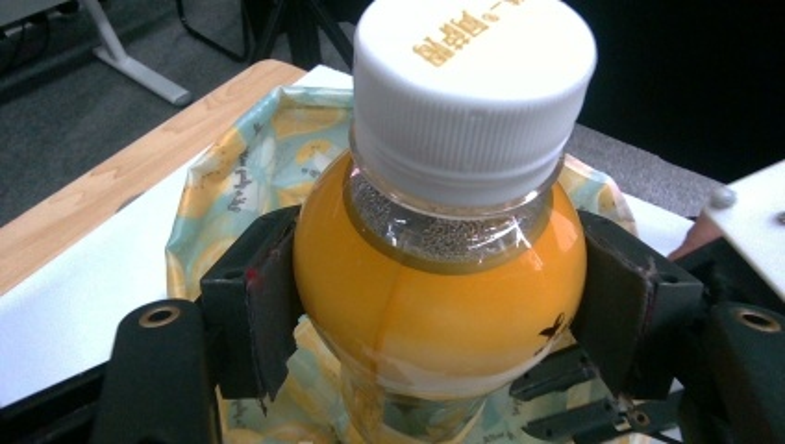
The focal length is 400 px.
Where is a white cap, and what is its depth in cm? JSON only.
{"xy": [476, 87], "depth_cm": 4.9}
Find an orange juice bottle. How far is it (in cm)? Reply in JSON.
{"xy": [439, 278], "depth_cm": 6.9}
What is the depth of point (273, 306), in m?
0.078
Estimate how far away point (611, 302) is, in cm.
7.9
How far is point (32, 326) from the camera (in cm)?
26.9
